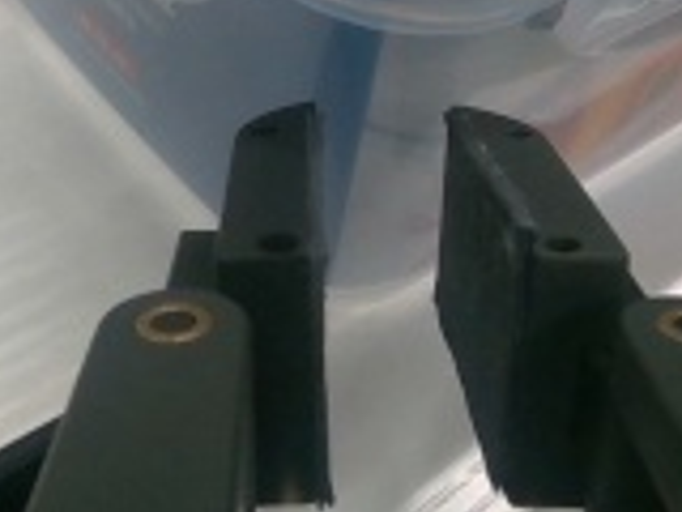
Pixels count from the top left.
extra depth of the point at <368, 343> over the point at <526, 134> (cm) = 4
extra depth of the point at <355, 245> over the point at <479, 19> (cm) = 3
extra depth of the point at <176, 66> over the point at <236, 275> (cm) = 9
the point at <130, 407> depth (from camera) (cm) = 7
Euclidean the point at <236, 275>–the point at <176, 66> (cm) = 10
